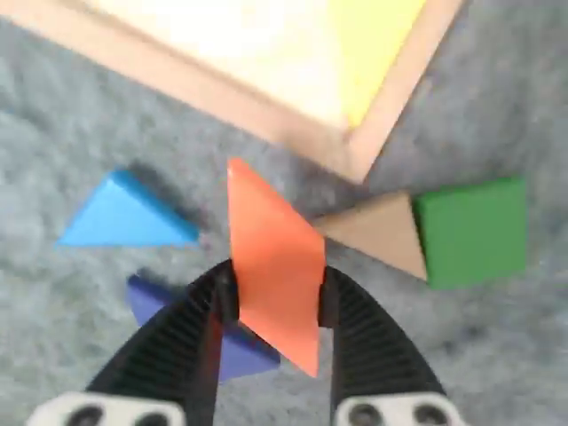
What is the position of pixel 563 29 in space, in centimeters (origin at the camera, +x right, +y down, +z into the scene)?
(8.9, -5.6, 12.5)

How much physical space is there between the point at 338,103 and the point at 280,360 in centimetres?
10.0

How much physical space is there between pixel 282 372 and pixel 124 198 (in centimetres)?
9.5

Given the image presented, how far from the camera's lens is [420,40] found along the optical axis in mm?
119

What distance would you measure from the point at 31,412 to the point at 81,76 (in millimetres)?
142

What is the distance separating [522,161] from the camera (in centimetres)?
13.9

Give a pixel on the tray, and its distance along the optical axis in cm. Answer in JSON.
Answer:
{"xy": [267, 116], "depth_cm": 12.8}

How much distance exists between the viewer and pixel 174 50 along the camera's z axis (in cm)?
12.2

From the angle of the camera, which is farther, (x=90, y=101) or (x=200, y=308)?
(x=90, y=101)

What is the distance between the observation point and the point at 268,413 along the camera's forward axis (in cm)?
17.3

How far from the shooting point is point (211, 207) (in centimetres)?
14.3

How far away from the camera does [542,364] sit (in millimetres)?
168

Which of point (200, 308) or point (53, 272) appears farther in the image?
point (53, 272)

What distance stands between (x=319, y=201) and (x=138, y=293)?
0.239 feet

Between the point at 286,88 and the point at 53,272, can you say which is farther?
the point at 53,272

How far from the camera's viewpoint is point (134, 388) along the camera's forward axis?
0.256ft

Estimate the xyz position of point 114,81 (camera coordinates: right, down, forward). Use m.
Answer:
(-0.052, -0.040, 0.129)

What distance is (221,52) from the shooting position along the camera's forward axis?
4.87 inches
